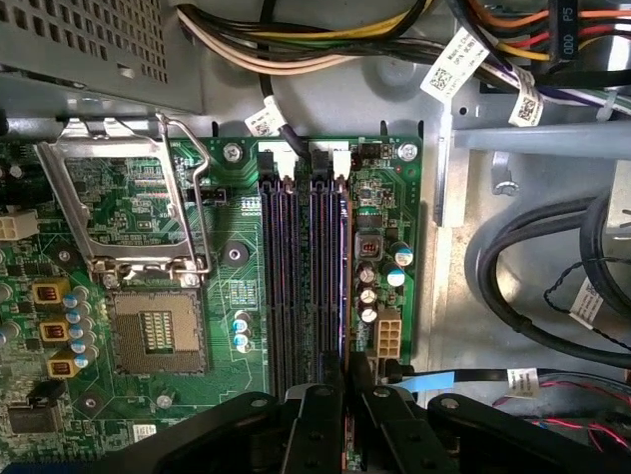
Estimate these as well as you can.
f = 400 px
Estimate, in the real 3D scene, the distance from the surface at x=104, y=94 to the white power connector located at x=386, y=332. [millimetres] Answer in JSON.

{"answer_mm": 138}

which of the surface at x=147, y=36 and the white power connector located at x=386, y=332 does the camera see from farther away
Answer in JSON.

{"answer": "white power connector located at x=386, y=332"}

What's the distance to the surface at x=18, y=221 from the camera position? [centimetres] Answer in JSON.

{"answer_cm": 15.8}

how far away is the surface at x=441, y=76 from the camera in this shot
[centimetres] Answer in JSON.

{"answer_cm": 13.3}

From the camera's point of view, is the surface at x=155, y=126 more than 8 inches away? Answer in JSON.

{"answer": false}

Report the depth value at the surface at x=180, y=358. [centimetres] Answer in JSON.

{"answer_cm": 18.4}

